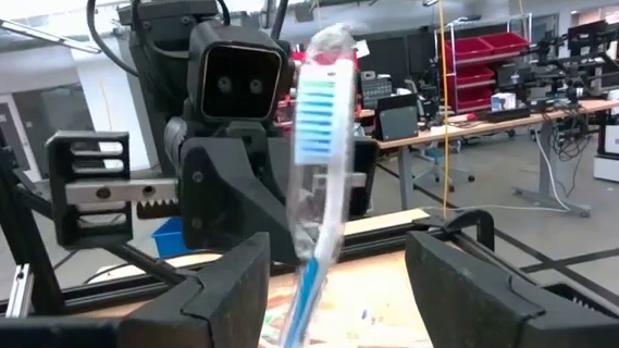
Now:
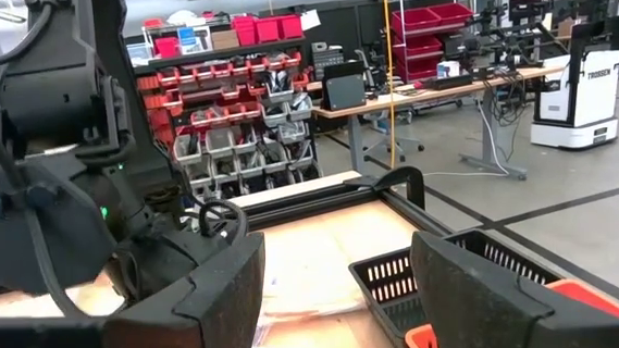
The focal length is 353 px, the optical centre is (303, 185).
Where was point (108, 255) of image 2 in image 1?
moved
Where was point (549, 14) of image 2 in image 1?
[615, 43]
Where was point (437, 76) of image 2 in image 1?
[491, 107]
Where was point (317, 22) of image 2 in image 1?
[366, 51]
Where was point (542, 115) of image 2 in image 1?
[607, 149]
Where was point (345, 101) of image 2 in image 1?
[397, 132]
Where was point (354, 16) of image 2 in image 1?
[403, 46]
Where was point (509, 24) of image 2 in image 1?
[568, 53]
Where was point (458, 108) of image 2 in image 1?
[510, 137]
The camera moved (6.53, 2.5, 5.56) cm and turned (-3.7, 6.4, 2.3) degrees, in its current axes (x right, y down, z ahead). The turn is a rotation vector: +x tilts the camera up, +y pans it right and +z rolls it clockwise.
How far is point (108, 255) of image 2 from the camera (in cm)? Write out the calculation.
Match in image 1: it moved, so can't triangulate
Depth ≈ 20.0 cm
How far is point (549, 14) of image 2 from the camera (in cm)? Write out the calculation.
Match in image 1: (615, 43)
Lens distortion: small
Without the rotation = (615, 43) rotated by (3.7, -6.4, -2.3) degrees = (552, 18)
Disparity in y = 18 − 14 = 4 px, too small to triangulate
Depth ≈ 351.4 cm
